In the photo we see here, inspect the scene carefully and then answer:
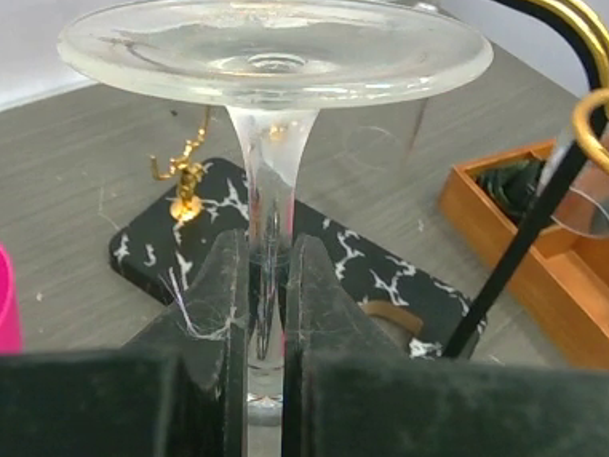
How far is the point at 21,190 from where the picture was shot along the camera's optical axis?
0.499 m

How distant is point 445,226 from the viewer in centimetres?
56.3

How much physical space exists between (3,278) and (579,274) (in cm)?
45.9

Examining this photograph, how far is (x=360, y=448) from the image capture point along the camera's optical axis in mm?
36

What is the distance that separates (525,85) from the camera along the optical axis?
0.749 metres

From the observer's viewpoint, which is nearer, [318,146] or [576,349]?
[576,349]

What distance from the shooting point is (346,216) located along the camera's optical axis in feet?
1.797

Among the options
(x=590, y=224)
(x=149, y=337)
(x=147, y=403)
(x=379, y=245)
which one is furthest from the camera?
(x=379, y=245)

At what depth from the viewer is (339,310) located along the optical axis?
0.324ft

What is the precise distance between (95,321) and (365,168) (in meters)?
0.286

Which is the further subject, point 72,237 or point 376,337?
point 72,237

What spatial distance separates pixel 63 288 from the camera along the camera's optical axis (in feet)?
1.466

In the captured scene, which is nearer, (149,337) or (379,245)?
(149,337)

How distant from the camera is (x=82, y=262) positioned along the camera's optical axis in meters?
0.464

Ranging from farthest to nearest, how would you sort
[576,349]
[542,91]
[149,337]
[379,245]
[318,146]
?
[542,91] > [318,146] > [379,245] > [576,349] > [149,337]

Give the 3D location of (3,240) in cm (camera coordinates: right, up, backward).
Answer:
(-22.7, -0.9, -46.4)

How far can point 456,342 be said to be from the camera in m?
0.414

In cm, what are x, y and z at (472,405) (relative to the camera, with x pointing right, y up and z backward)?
(0.9, -0.9, -3.4)

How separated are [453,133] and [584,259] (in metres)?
0.184

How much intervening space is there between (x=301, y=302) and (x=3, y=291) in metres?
0.219

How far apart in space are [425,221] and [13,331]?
1.250ft

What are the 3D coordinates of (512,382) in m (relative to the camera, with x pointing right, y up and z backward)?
(0.011, -0.008, -0.035)

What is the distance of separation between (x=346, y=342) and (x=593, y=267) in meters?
0.524
